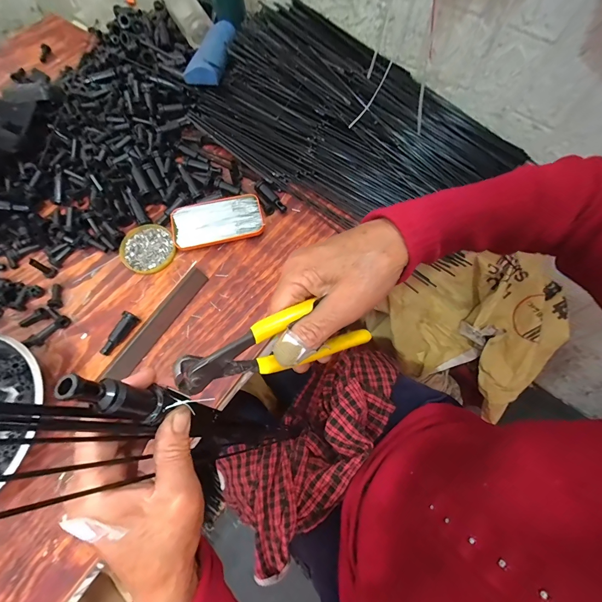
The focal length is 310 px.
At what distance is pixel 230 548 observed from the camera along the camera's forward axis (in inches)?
38.82

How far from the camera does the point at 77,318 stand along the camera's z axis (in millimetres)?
466

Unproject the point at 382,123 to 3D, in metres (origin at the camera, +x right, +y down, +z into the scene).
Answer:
(0.143, -0.310, 0.542)

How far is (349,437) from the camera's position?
1.527 feet

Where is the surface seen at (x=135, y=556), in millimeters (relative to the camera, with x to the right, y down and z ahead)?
(-96, 149, 181)

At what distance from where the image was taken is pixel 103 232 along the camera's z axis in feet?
1.660

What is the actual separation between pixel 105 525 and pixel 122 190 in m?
0.509

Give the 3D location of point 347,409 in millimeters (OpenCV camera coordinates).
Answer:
(71, 168, 476)

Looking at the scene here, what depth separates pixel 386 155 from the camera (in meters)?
0.543

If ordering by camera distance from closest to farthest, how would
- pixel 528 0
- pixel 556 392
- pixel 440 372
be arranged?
pixel 528 0, pixel 440 372, pixel 556 392

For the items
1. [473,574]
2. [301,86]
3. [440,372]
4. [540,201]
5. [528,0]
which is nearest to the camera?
[473,574]

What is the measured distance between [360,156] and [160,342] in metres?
0.458

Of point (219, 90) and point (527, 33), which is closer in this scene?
point (527, 33)

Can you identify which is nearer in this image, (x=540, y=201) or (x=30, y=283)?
(x=540, y=201)

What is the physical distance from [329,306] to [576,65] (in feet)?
1.850

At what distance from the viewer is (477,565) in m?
0.203

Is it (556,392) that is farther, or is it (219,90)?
(556,392)

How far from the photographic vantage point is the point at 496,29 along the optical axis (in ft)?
1.509

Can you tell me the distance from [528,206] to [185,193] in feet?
1.568

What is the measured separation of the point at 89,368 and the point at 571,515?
534 millimetres

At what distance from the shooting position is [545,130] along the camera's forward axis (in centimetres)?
52.2

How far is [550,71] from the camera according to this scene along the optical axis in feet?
1.579

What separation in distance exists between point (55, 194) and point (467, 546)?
2.341ft
